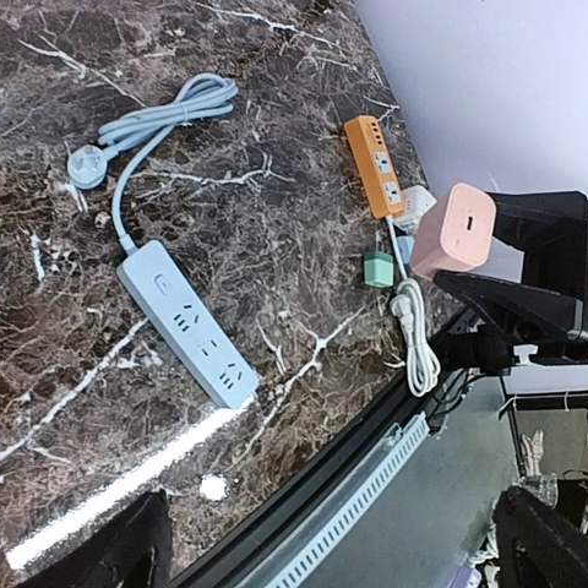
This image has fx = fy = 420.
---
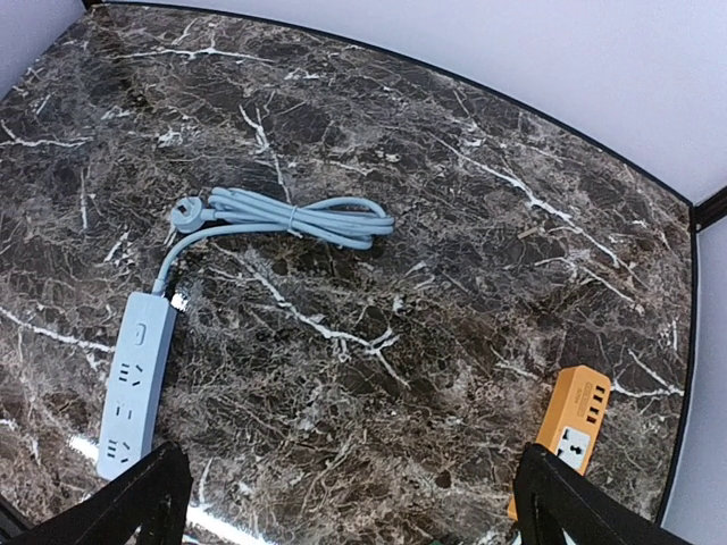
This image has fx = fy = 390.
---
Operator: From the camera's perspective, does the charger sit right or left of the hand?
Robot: left
